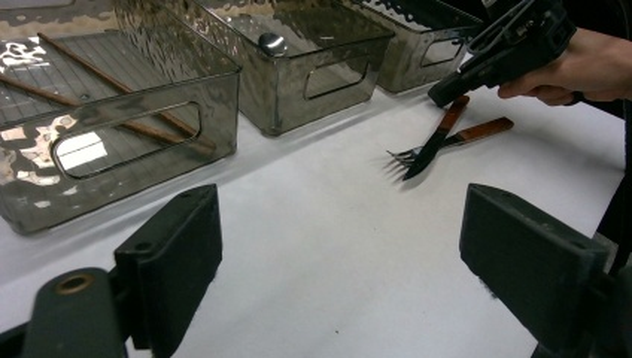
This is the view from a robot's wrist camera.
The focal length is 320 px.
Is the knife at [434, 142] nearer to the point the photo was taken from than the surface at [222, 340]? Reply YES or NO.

NO

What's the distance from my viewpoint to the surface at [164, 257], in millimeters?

I'd say 65 millimeters.

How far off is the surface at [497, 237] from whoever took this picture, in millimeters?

83 millimeters from the camera.

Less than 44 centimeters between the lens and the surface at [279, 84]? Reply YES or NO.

YES

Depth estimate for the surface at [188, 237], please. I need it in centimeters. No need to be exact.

Roughly 8 centimeters.

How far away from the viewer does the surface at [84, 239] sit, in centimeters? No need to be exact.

Somewhere near 19 centimeters.

